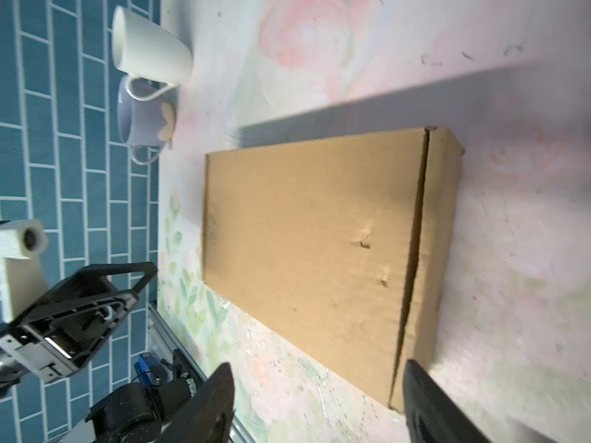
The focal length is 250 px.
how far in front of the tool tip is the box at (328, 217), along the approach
~0.107 m
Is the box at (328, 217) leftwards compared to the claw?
no
